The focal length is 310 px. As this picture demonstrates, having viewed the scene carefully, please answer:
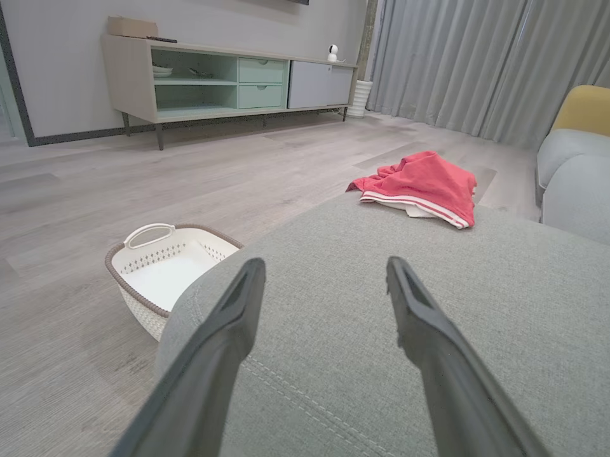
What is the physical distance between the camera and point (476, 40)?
3.110m

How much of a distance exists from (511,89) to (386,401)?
3849 mm

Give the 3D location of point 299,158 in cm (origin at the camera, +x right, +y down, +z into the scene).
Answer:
(-2.9, -40.7, 185.0)

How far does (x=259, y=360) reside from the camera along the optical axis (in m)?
0.240

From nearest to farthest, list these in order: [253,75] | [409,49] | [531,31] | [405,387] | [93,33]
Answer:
[405,387] → [93,33] → [253,75] → [531,31] → [409,49]

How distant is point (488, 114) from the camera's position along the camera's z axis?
3.254 metres

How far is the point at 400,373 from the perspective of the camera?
0.221 m

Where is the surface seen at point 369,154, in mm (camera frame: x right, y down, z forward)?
(440, -502, 2111)

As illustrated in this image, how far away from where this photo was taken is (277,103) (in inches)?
87.90

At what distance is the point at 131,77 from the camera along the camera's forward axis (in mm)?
1569

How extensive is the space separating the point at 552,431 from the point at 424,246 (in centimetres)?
21.0

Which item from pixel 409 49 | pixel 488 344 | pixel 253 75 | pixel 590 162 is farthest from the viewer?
pixel 409 49

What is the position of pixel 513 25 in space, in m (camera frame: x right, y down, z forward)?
(2.024, -1.988, 2.886)

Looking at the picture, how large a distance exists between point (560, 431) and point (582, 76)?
383.4 centimetres

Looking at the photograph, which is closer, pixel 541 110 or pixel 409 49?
pixel 541 110

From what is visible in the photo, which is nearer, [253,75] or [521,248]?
[521,248]

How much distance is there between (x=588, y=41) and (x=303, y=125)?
8.891ft

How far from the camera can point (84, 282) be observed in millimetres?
783

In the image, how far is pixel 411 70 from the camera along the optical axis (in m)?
3.571

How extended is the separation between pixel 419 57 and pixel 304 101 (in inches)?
75.64

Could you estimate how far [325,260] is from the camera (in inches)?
12.92

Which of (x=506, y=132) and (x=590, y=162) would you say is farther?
(x=506, y=132)

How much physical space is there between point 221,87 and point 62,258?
147.1cm
